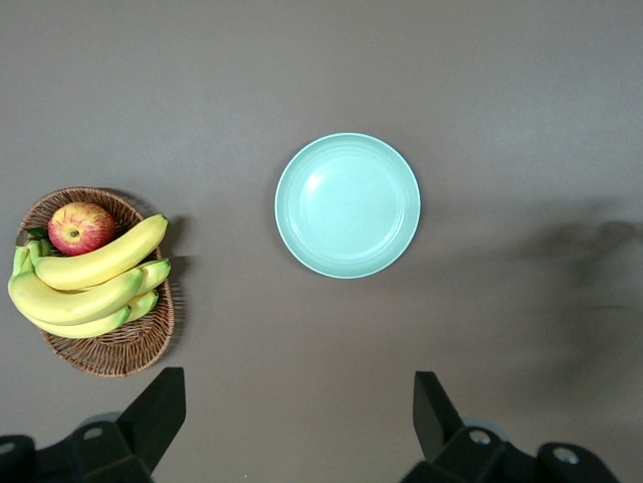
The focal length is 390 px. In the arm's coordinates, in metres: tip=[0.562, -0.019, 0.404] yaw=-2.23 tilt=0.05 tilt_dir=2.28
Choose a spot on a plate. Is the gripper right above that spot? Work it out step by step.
Plate: pixel (347, 198)
Spot straight below the gripper: (320, 251)
Error right in the image ≈ 0.039 m
Error up in the image ≈ 0.073 m
Image right, in the arm's axes = (cos(yaw), sin(yaw)) = (cos(-2.23), sin(-2.23)) = (-0.612, -0.790)
Image up, in the arm's axes = (-sin(yaw), cos(yaw)) = (0.790, -0.612)
Move = error right × image right + error up × image up = 0.039 × (-0.612, -0.790) + 0.073 × (0.790, -0.612) = (0.034, -0.075) m
Target = tip + move = (0.562, -0.019) + (0.034, -0.075) = (0.596, -0.094) m
Length of the move = √(0.034² + (-0.075)²) = 0.082 m
Lined up (within 0.02 m)? 0.082 ≥ 0.02, so no
